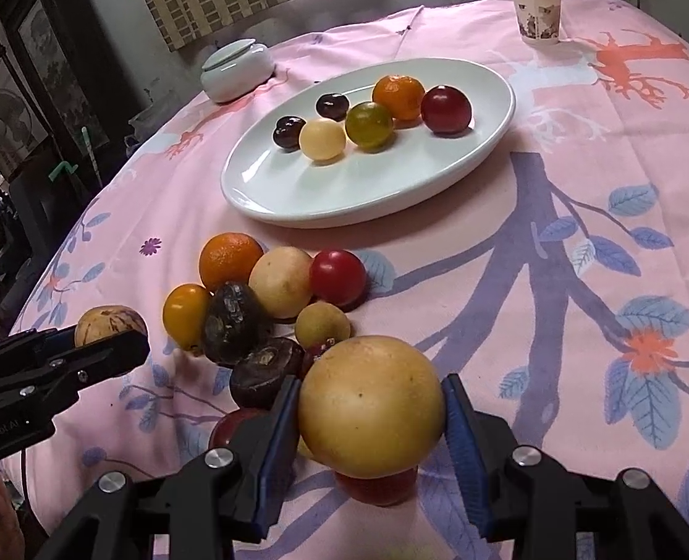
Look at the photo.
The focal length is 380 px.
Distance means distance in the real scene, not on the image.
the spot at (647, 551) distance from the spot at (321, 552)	0.127 m.
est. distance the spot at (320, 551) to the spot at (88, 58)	1.901 m.
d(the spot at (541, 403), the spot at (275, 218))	0.187 m.
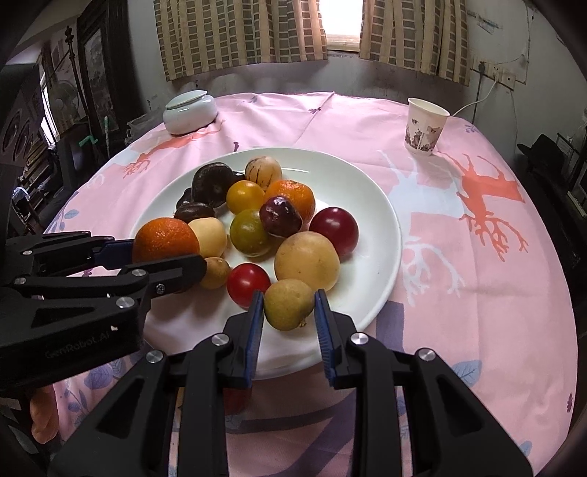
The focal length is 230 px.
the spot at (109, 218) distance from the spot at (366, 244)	0.356 m.
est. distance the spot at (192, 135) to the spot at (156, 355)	0.474 m.
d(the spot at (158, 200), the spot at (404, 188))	0.294 m.
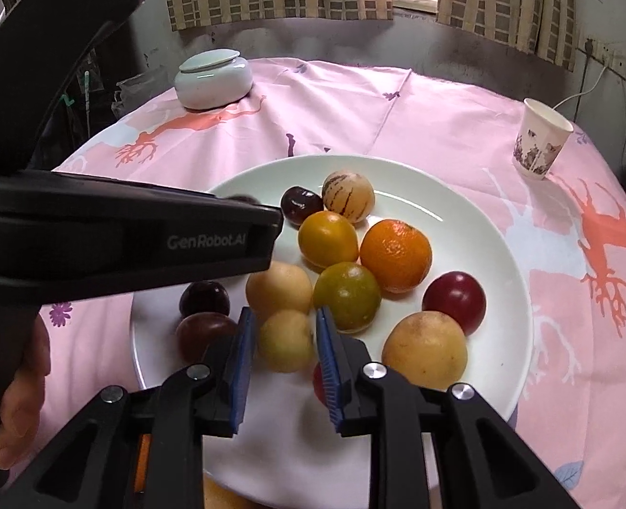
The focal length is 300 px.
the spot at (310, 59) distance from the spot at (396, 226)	1.059 m.
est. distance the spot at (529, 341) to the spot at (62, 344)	0.328 m.
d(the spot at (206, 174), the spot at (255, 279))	0.182 m.
